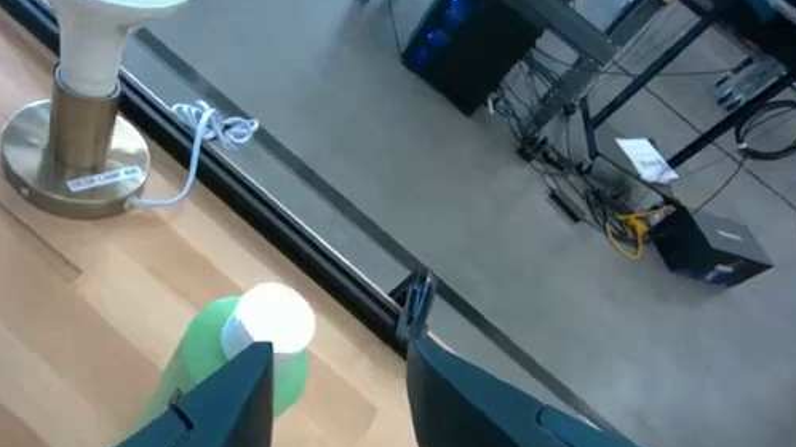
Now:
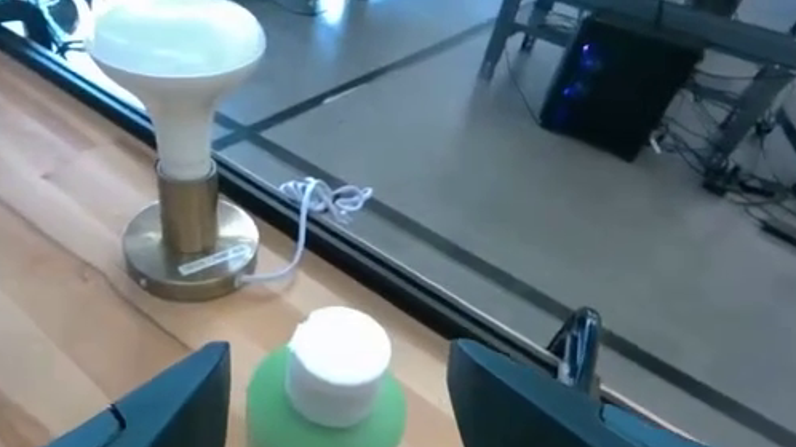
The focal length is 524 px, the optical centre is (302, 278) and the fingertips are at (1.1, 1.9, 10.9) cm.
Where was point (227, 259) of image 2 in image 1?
[119, 180]
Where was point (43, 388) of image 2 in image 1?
out of view
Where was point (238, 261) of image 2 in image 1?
[130, 183]
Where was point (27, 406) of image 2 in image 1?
out of view
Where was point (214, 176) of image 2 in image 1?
[118, 96]
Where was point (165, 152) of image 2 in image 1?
[69, 62]
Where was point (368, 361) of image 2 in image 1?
[299, 333]
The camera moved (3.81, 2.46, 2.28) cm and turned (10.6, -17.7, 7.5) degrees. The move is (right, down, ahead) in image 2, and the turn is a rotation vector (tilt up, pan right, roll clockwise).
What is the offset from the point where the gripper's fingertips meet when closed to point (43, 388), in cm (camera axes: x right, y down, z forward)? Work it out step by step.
In image 1: out of view, so can't triangulate
Depth ≈ 30.1 cm
Right of the camera = (x − centre x) × depth / focal length = (43 − 302) × 30.1 / 524 = -14.9 cm
Down from the camera = (y − centre y) × depth / focal length = (388 − 278) × 30.1 / 524 = 6.3 cm
Offset = (right, down, depth) − fingertips = (-14.9, 6.3, 30.1) − (1.1, 1.9, 10.9) = (-16.0, 4.4, 19.2) cm
Is that point where the fingertips would close? no
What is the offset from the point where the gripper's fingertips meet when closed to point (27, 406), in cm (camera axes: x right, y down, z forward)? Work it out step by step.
In image 1: out of view, so can't triangulate
Depth ≈ 29.2 cm
Right of the camera ≈ -15.5 cm
Down from the camera ≈ 7.2 cm
Offset = (right, down, depth) − fingertips = (-15.5, 7.2, 29.2) − (1.1, 1.9, 10.9) = (-16.6, 5.3, 18.3) cm
Is that point where the fingertips would close? no
